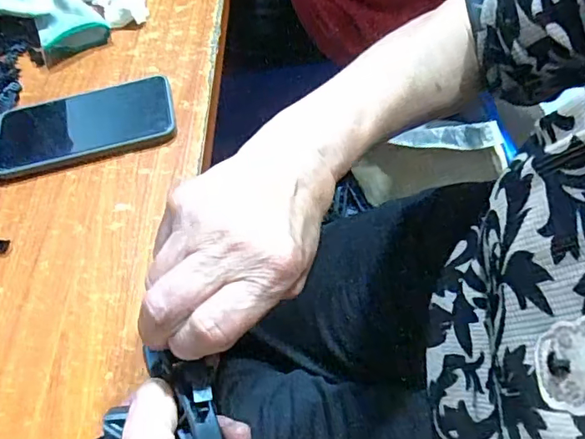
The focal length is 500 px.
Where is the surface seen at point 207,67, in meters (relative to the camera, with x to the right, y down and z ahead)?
(-0.086, -0.152, 0.475)

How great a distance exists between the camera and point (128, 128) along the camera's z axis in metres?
0.43

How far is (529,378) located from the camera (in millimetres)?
265

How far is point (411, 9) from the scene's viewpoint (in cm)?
78.5

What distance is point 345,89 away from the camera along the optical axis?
12.85 inches

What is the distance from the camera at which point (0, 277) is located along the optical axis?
37.2 centimetres

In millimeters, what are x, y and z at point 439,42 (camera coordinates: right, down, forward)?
(101, -123, 346)

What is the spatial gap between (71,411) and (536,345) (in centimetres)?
27.5

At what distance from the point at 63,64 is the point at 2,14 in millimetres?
101

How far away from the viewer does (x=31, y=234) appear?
39.0 centimetres

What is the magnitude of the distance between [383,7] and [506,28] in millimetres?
483

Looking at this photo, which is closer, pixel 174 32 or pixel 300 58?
pixel 174 32

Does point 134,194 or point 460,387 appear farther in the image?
point 134,194

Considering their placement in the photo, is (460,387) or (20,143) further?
(20,143)

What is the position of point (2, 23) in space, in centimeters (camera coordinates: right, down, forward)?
(-32.1, -21.6, 50.1)

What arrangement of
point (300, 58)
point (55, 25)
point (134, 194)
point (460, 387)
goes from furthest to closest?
point (300, 58)
point (55, 25)
point (134, 194)
point (460, 387)

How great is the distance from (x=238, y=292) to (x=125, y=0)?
1.415 ft

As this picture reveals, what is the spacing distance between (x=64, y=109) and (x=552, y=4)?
397mm

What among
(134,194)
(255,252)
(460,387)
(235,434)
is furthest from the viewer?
(134,194)

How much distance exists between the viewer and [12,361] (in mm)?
340

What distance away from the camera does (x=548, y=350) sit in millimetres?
257

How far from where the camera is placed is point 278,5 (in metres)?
0.75
